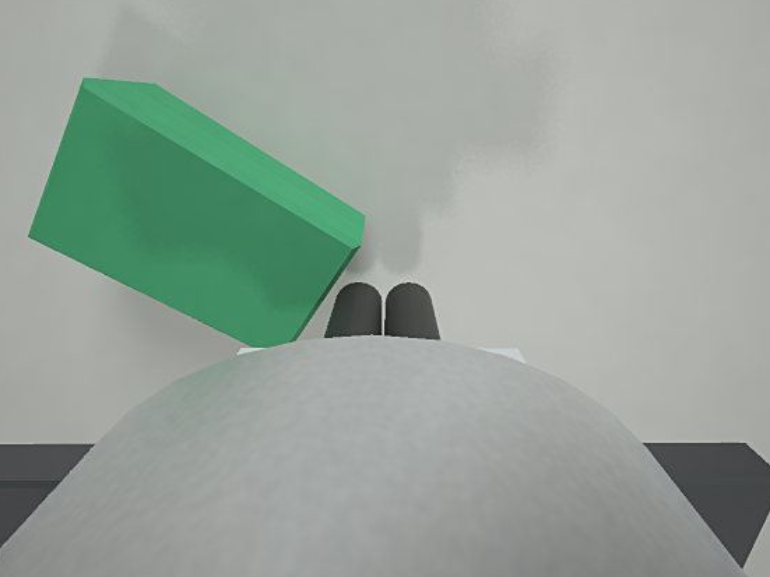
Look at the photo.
Relative to my fingers, the block is on my left.
Looking through the wrist camera, the vertical separation between the gripper's forward line and the block is 30 mm up.
In the plane normal to the approach direction, the tool must move to align with point 81,56 by 76 mm left and 66 mm up.
The distance between the camera and the block comes out to 83 mm.
Relative to the end effector, point 734,164 falls on the right.
